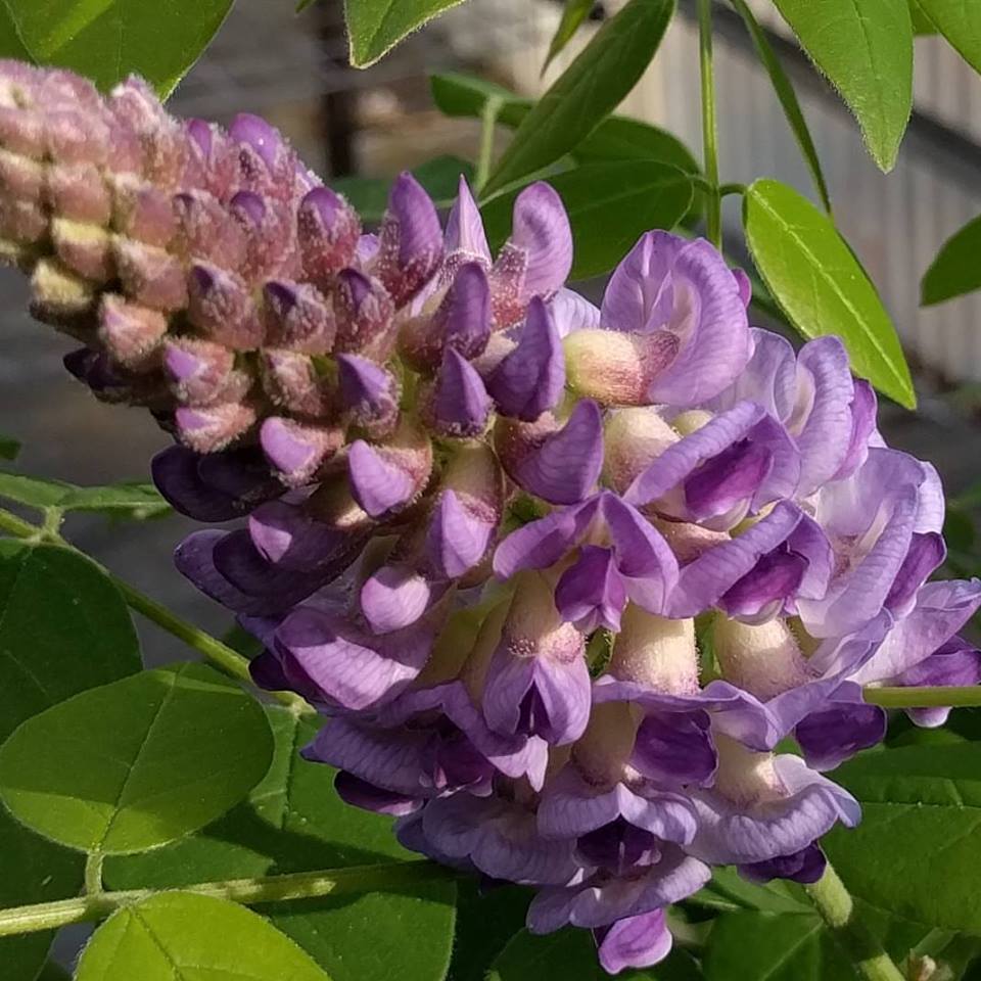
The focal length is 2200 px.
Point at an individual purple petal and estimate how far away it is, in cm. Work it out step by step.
Pixel: (617, 895)
Endpoints: (527, 920), (709, 871)
Size in the image = √((709 − 527)² + (920 − 871)²) = 188 px
Physical size ≈ 2.0 cm
Depth = focal length × physical size ÷ size in the image = 2200 × 2.0 ÷ 188 = 23.4 cm
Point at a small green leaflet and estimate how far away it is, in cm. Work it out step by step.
Pixel: (823, 283)
Endpoints: (751, 185), (915, 406)
Size in the image = √((915 − 751)² + (406 − 185)²) = 275 px
Physical size ≈ 3.3 cm
Depth = focal length × physical size ÷ size in the image = 2200 × 3.3 ÷ 275 = 26.4 cm
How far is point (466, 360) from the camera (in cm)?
20.4
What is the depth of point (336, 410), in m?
0.204
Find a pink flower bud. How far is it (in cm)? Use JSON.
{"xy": [131, 332], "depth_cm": 19.5}
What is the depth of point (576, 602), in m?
0.209
